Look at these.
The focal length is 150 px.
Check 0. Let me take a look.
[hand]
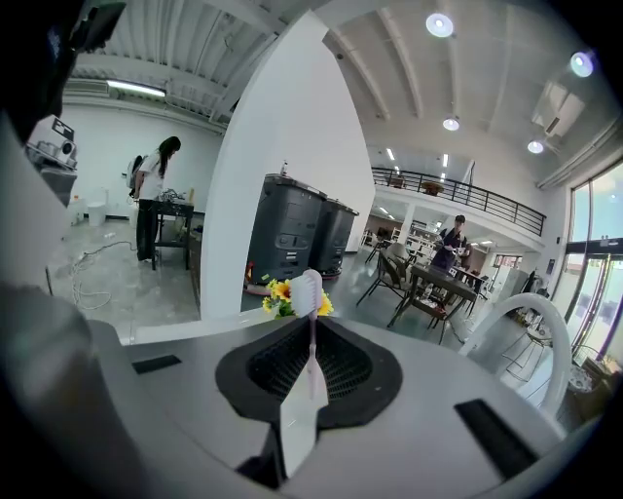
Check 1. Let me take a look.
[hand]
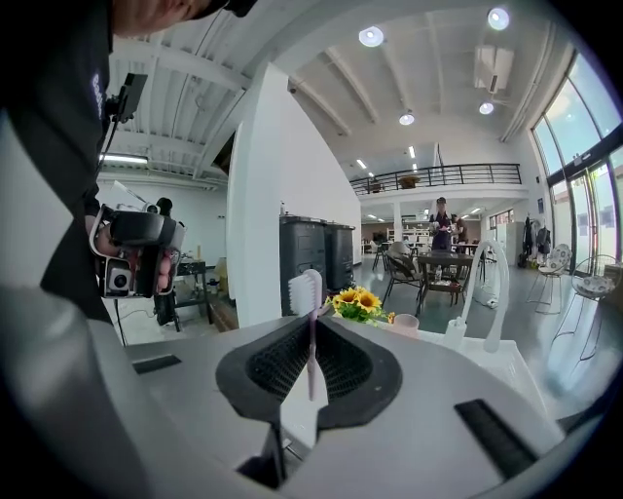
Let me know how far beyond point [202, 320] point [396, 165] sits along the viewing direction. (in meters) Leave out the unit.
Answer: 4.74
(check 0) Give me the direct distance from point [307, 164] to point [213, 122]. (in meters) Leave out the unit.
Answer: 2.97
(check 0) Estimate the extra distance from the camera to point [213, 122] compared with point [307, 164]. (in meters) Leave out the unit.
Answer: 0.69
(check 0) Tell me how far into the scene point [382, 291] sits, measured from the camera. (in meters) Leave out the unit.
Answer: 2.17
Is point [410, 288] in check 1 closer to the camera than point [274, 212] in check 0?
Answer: no
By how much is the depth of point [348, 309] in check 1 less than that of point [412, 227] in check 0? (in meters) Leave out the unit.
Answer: 4.55
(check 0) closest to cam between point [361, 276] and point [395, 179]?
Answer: point [361, 276]
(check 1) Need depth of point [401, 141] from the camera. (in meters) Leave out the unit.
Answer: 4.89
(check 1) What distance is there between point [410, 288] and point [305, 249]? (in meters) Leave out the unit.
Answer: 2.03
